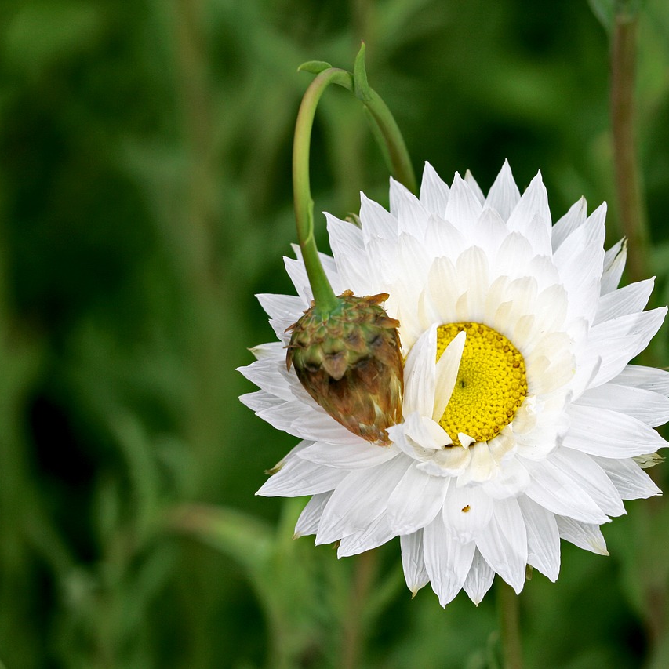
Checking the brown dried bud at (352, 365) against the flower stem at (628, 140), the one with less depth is the brown dried bud.
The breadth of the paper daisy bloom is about five centimetres.
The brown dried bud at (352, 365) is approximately one centimetre in width.
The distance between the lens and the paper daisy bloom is seventeen centimetres.
